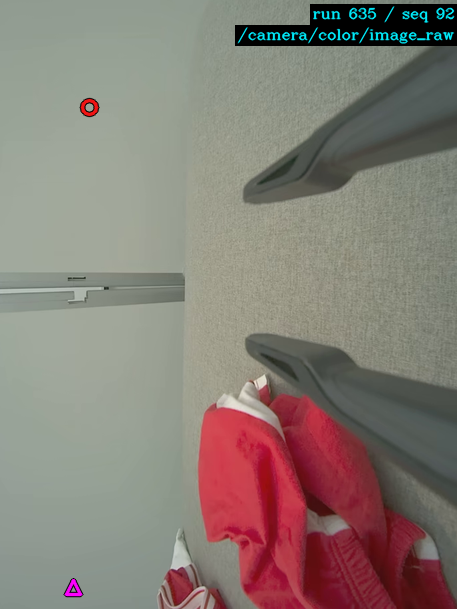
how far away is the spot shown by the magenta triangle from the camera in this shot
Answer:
0.746 meters
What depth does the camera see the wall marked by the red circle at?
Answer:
0.624 meters
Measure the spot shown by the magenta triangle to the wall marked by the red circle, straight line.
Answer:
1.039 meters
